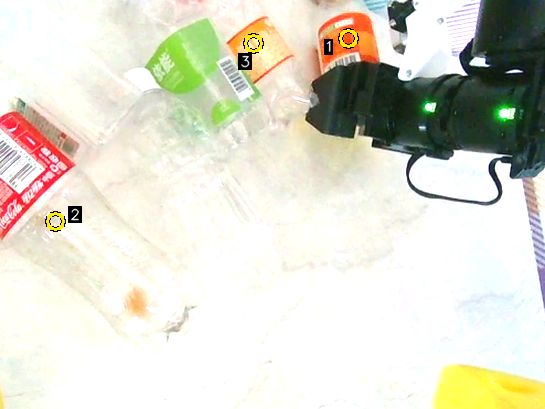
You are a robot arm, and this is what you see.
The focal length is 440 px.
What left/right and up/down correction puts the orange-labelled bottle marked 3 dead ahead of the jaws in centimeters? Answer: Right by 3.2 cm, then up by 5.2 cm
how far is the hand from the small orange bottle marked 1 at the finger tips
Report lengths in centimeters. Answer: 41.3 cm
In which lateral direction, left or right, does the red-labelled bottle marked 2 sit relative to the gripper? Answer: Left
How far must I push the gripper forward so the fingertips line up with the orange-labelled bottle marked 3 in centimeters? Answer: 31.2 cm
